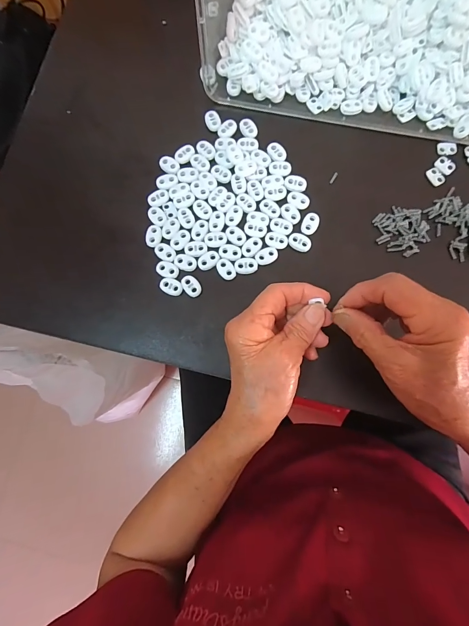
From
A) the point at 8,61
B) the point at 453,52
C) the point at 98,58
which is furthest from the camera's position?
the point at 8,61

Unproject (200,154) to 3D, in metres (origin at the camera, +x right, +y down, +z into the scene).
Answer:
(-0.035, -0.165, 0.322)

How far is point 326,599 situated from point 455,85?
44.1 centimetres

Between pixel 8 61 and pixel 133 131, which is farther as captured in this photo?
pixel 8 61

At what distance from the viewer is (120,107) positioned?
1.112ft

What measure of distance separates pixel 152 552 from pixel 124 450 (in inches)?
80.58

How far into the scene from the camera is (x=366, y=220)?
308 millimetres

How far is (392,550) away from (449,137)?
37.6cm

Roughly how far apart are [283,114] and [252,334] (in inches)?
9.90

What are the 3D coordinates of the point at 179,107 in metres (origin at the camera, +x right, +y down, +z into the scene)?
(-0.060, -0.223, 0.336)

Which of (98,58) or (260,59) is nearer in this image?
(260,59)

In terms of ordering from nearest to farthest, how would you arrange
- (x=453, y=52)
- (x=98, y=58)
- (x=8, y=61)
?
(x=453, y=52) → (x=98, y=58) → (x=8, y=61)

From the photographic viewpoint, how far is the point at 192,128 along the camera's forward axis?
329mm

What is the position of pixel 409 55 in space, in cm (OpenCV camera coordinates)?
(17.3, -25.4, 30.5)

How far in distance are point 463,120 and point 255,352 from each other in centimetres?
31.4

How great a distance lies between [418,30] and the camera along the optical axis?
297 mm

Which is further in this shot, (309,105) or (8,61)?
(8,61)

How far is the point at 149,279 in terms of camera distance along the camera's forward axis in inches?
11.83

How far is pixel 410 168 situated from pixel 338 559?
352 millimetres

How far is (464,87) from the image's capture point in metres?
0.298

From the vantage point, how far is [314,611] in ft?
0.619

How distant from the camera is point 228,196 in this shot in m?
0.313

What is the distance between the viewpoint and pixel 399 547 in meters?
0.228
